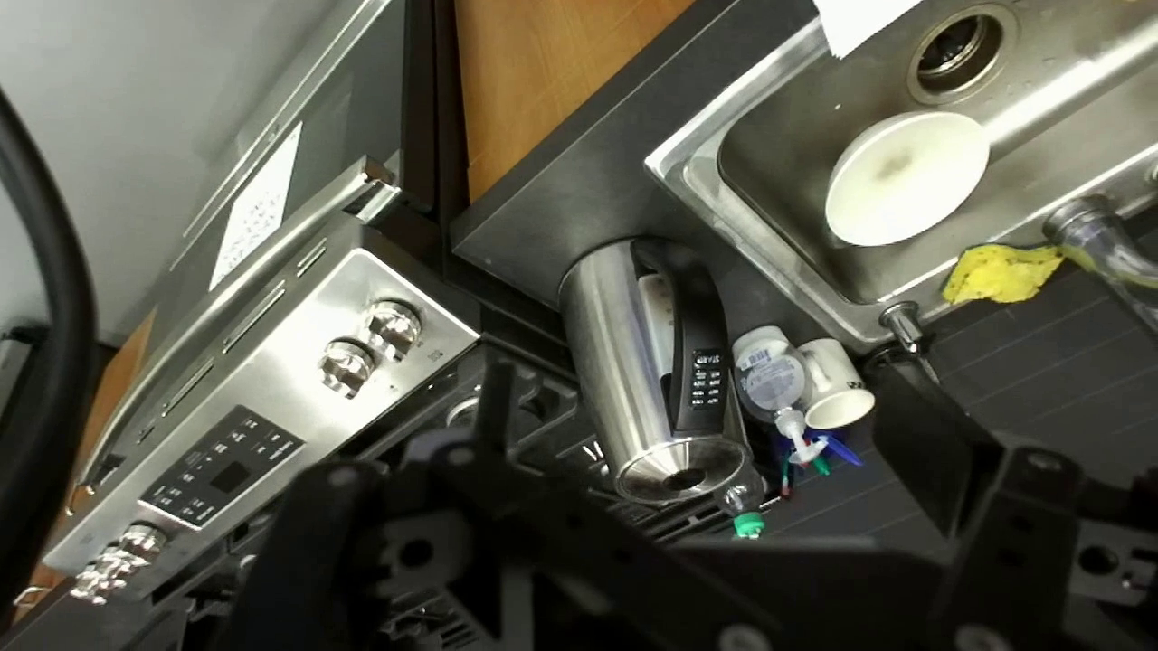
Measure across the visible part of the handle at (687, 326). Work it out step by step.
Real span ≈ 16.8 cm
Opposite edges: (668, 240), (711, 430)
Span in pixels = √((711 - 668)² + (430 - 240)²) = 195 px
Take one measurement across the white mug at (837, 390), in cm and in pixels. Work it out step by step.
Real span ≈ 10.8 cm
Opposite edges: (832, 339), (841, 426)
Span in pixels = √((841 - 832)² + (426 - 339)²) = 87 px
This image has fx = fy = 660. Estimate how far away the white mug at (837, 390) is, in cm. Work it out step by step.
Depth = focal length × real span / span in pixels = 660 × 10.8 / 87 = 81.9 cm
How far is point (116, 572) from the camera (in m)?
0.870
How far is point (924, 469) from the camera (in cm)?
14.0
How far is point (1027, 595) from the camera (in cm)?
7.7
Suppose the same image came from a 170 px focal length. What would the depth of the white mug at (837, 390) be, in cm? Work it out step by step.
Depth = focal length × real span / span in pixels = 170 × 10.8 / 87 = 21.1 cm
